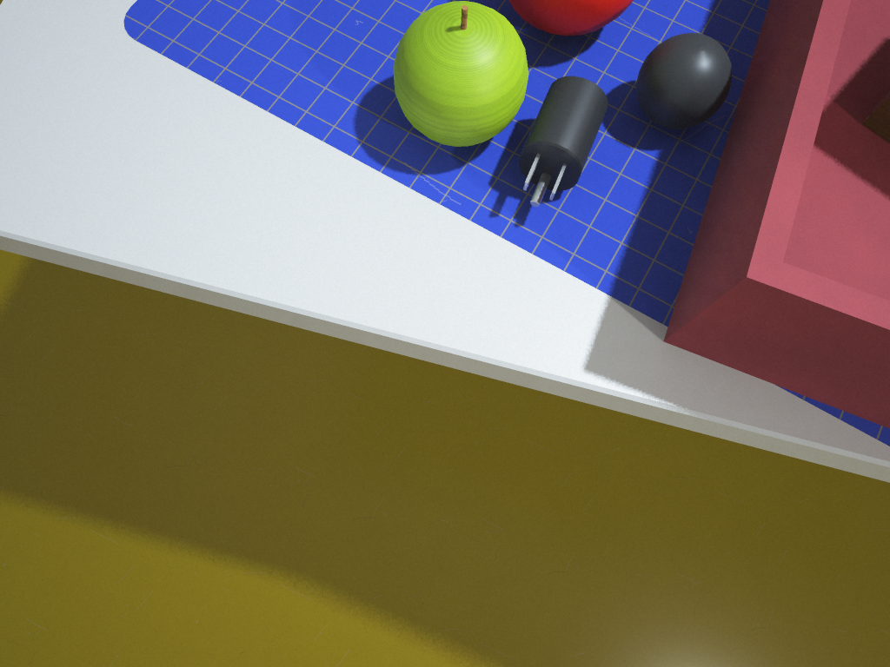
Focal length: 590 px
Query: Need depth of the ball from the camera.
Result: ~26.8 cm
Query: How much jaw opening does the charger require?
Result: ~2.8 cm
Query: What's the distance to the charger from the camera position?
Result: ~26.1 cm
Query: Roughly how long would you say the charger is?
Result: ~6.1 cm
